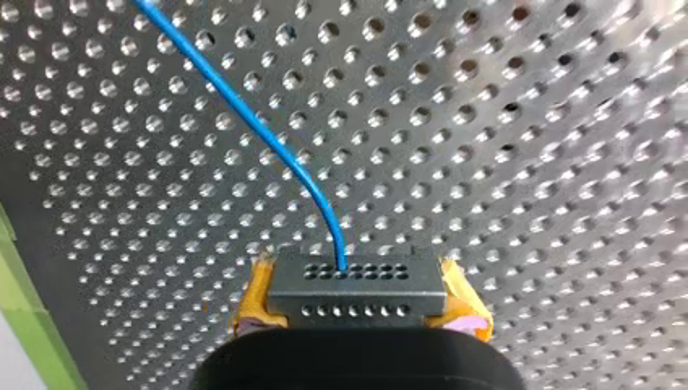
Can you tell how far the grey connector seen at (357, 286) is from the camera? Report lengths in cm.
roughly 11.4 centimeters
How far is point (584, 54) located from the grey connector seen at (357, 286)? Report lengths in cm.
roughly 15.6 centimeters
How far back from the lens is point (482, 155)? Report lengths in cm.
roughly 23.6 centimeters
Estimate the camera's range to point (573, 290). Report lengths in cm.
roughly 26.8 centimeters
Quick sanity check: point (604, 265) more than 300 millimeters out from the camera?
nope
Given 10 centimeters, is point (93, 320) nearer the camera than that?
nope
